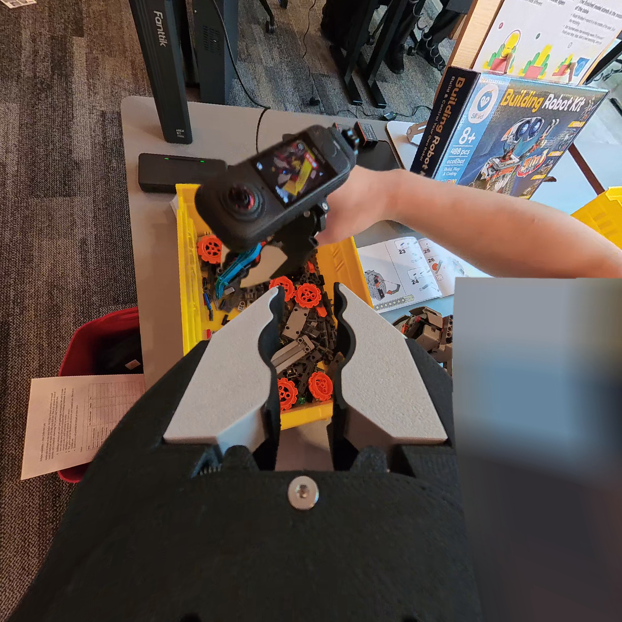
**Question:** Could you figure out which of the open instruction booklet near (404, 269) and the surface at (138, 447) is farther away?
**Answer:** the open instruction booklet near (404, 269)

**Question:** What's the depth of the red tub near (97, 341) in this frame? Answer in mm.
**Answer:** 786 millimeters

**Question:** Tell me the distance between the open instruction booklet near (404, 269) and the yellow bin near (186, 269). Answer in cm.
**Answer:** 35.3 centimeters

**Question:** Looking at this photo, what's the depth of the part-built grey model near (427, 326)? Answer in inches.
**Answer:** 12.7 inches

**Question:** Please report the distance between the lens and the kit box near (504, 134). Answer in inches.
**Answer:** 16.6 inches

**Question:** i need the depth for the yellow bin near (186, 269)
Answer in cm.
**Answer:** 28.8 centimeters

